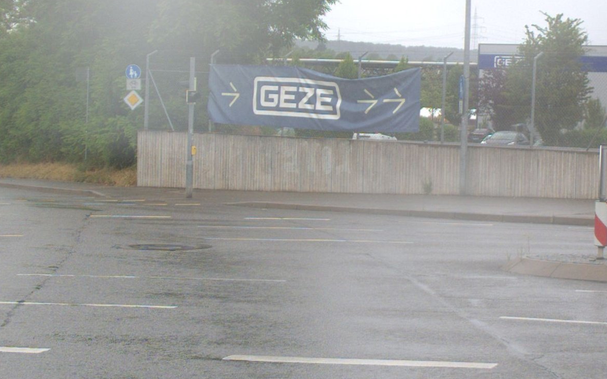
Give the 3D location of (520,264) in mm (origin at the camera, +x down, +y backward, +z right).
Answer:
(859, -20321, 2498)

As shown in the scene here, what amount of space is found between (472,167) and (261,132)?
6753 mm

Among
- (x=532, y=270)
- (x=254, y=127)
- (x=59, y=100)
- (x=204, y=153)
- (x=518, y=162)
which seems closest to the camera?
(x=532, y=270)

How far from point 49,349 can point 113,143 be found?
43292mm

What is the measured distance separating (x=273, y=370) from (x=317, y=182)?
1250 inches

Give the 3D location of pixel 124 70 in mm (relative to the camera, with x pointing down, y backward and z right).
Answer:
(-3683, -54859, -5546)

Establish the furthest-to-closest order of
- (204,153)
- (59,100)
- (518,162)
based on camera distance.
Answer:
(59,100)
(204,153)
(518,162)

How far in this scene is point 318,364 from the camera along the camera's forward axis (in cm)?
1167

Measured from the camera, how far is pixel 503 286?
17888 millimetres

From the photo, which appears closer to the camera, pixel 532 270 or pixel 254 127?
pixel 532 270

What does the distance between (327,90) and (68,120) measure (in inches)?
872

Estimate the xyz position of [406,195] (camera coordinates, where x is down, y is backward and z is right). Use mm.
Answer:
(123, -40291, 2335)

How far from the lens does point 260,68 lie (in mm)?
44398

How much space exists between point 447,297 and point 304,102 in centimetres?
2712

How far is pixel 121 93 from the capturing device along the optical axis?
173ft

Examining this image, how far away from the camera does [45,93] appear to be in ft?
218

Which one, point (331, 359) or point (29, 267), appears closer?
point (331, 359)

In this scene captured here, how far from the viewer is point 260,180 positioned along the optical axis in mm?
44402

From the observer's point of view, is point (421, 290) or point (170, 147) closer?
point (421, 290)

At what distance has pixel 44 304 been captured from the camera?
15.7 metres

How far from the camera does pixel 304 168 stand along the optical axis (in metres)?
43.4

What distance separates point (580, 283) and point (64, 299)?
21.6 ft

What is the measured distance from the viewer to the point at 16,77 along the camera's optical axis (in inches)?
2890
